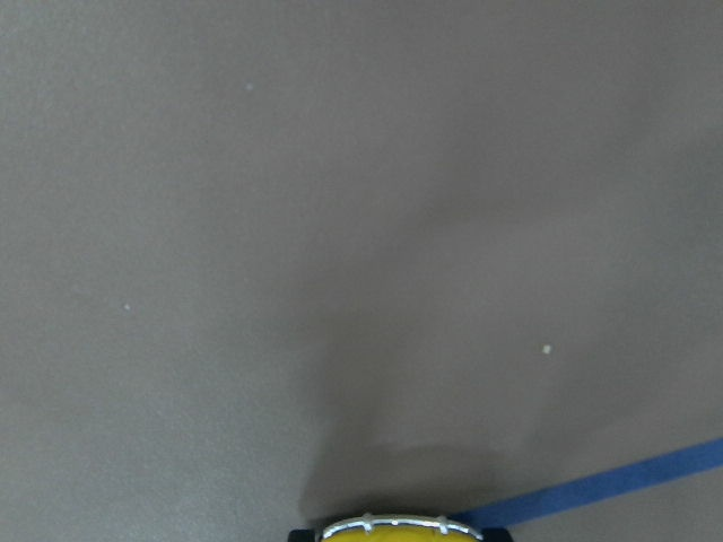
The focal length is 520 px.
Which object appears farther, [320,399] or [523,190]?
[320,399]

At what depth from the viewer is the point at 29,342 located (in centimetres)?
13.2

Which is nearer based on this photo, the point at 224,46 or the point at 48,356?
the point at 224,46

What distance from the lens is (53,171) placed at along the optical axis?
4.56 inches

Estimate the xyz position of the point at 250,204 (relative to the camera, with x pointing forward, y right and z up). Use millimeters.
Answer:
(119, -25, 16)

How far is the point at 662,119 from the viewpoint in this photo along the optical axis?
113 millimetres

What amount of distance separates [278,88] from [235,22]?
1.5cm

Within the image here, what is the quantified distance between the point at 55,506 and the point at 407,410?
0.108m

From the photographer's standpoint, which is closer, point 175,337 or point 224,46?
point 224,46

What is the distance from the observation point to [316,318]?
5.15 inches

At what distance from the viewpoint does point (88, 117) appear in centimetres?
11.2

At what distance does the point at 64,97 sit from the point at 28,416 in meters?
0.086

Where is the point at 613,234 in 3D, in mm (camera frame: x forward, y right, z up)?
(123, 59, 9)

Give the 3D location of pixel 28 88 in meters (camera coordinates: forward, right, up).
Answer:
(0.109, -0.070, 0.039)

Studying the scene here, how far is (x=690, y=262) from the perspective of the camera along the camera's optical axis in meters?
0.126

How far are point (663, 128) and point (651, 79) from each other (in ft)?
0.036

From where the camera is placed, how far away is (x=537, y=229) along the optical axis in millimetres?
123

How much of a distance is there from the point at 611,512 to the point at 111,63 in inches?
7.08

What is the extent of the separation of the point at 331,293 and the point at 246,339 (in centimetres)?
2.5

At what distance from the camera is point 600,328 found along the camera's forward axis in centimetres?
13.3

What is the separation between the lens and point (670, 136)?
115 millimetres
